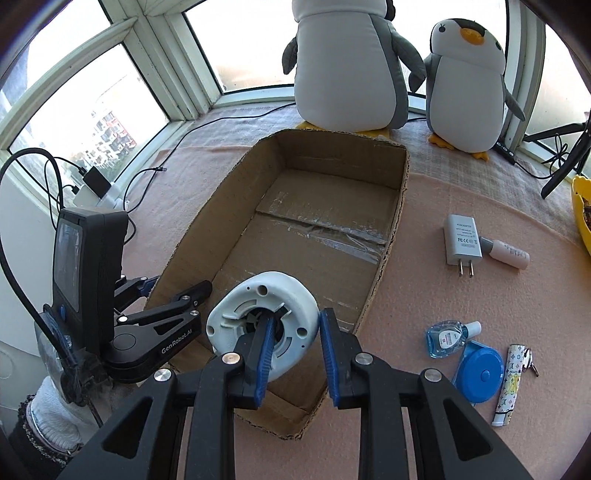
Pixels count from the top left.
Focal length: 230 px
Note to self: check how much farther pixel [434, 110] is from the camera than the white round plastic fixture seen at [284, 291]. Measure in cm.
12.3 centimeters

The white charger seen at [461, 240] closer than 40 centimeters to the lens?
yes

What's the range from the camera to the blue bottle seen at [448, 334] (cm)?
15.0 centimeters

